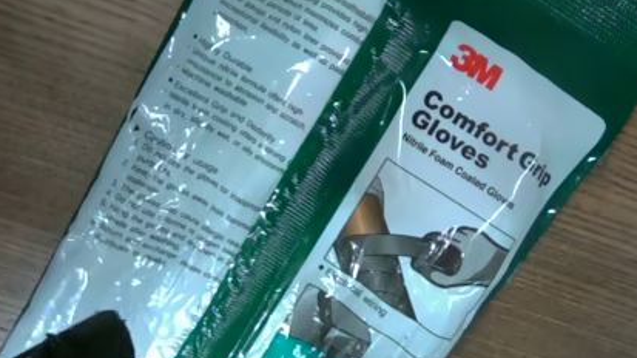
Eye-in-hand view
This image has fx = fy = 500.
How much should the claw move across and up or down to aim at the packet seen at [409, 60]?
Right 6 mm, up 33 mm

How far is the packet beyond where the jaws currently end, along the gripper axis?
80 mm

